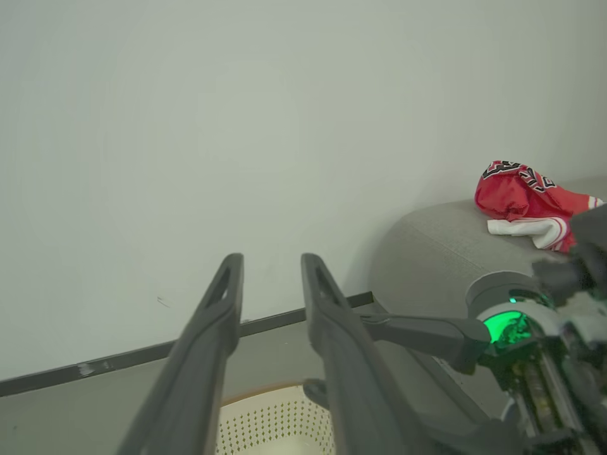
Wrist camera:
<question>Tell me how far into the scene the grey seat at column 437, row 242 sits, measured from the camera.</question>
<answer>approximately 0.627 meters</answer>
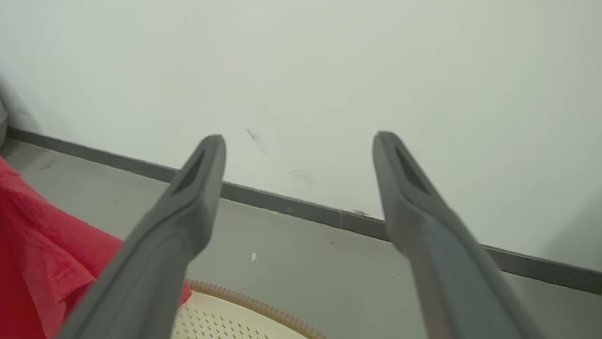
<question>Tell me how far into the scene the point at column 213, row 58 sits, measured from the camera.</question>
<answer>approximately 0.560 meters</answer>
